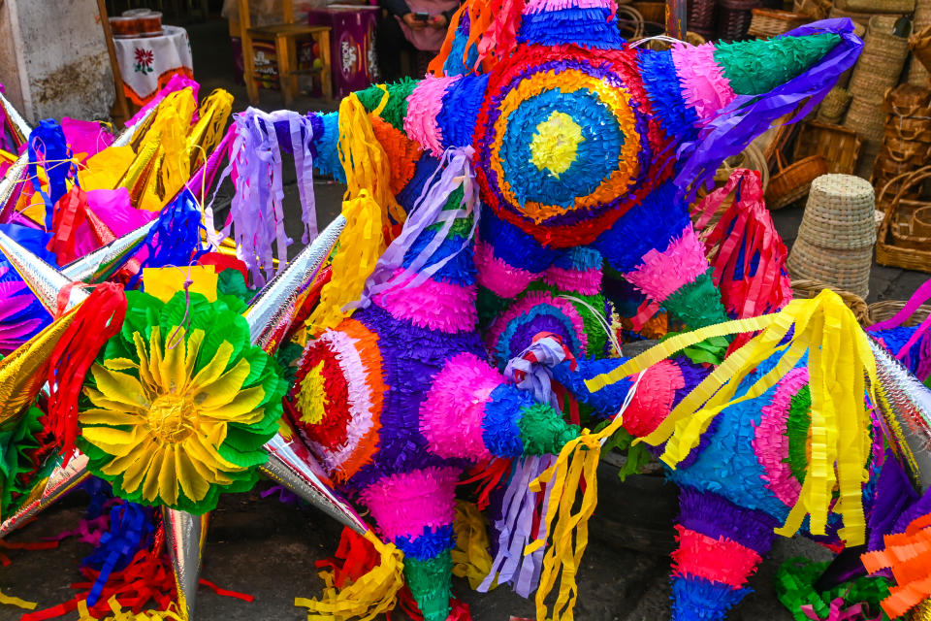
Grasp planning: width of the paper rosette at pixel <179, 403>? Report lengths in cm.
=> 26.8cm.
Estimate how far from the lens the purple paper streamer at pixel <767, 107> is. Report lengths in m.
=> 1.830m.
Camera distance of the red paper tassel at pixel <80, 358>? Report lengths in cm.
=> 170.6cm.
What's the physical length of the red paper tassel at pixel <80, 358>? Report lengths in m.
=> 0.249m.
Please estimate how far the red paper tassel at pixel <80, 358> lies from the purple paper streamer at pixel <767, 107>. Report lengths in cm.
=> 102.3cm.
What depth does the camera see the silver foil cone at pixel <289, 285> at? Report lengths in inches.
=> 77.8in.
